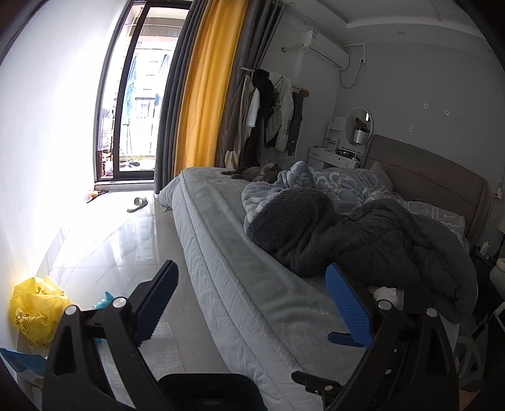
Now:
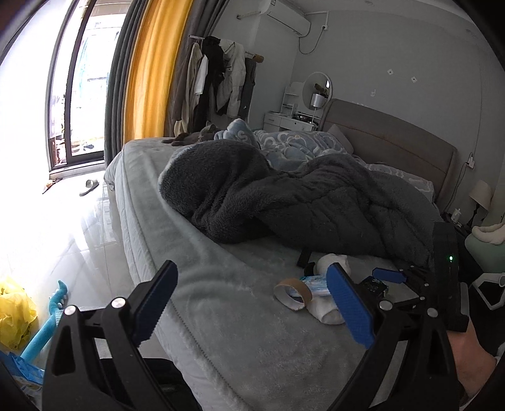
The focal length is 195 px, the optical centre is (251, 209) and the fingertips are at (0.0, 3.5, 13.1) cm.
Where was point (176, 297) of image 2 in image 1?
[272, 320]
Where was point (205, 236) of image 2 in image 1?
[289, 271]
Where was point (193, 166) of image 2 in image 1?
[284, 211]
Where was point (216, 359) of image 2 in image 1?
[308, 366]
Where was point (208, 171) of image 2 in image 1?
[297, 217]
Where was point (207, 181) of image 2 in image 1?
[295, 225]
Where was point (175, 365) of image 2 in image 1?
[255, 377]
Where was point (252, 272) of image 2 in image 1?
[330, 301]
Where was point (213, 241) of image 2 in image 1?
[297, 275]
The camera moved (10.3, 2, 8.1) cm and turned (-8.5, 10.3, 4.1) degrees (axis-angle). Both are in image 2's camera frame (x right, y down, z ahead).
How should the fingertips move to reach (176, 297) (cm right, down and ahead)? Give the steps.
In image 1: (272, 320)
Lens distortion: too large to triangulate
Depth by eye: about 24.9 cm
Right of the camera: about -10.9 cm
Down from the camera: about 12.8 cm
Offset = (right, down, depth) - fingertips = (-10.9, 12.8, 24.9) - (0.0, 3.5, 13.1) = (-10.9, 9.3, 11.8) cm
Between the fingers? no
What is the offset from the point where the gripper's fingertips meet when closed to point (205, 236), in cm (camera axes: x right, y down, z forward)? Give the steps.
In image 1: (289, 271)
Lens distortion: too large to triangulate
Depth by eye: about 35.7 cm
Right of the camera: about -8.6 cm
Down from the camera: about 5.1 cm
Offset = (right, down, depth) - fingertips = (-8.6, 5.1, 35.7) - (0.0, 3.5, 13.1) = (-8.6, 1.6, 22.6) cm
Between the fingers? no
